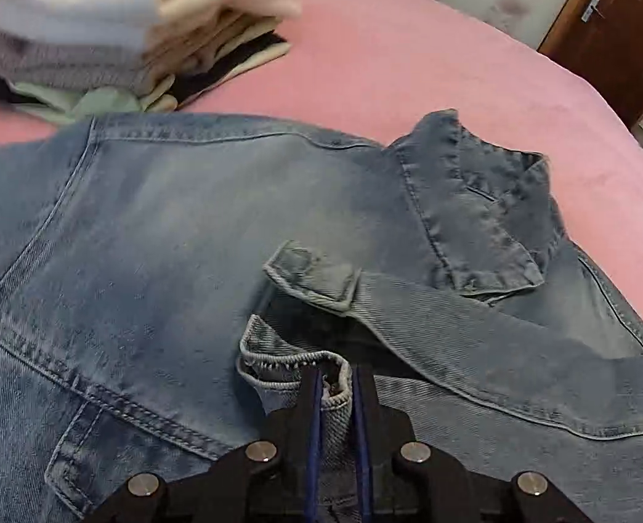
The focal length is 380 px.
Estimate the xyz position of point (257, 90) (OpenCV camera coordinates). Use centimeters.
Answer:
(-5.8, -15.5, 31.6)

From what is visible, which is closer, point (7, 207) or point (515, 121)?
point (7, 207)

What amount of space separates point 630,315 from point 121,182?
39.8 cm

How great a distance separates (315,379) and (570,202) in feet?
1.226

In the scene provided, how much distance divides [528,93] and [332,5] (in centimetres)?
39.9

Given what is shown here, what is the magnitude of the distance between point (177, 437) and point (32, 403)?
0.064 m

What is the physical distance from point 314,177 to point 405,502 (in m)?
0.200

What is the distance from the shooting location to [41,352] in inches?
4.89

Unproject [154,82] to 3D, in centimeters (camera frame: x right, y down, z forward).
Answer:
(-12.4, -13.5, 24.2)

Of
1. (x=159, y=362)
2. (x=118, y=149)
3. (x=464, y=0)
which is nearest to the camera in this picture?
(x=159, y=362)

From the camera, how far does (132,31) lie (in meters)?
0.187

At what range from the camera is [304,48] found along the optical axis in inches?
16.01

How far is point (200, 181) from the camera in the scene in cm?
20.5

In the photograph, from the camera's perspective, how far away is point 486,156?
0.291m

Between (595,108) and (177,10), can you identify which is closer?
(177,10)

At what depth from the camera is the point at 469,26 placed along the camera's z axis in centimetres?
86.0

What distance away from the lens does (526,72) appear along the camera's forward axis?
2.320 ft

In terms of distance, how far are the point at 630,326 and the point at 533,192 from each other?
14.6 centimetres

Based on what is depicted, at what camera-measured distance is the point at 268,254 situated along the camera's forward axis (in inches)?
7.47

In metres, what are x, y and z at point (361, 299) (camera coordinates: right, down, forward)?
(0.018, 0.017, 0.173)

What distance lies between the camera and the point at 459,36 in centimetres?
71.2

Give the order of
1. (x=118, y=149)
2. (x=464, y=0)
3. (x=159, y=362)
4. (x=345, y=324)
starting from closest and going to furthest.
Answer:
(x=159, y=362), (x=345, y=324), (x=118, y=149), (x=464, y=0)

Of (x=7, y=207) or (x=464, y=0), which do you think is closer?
(x=7, y=207)
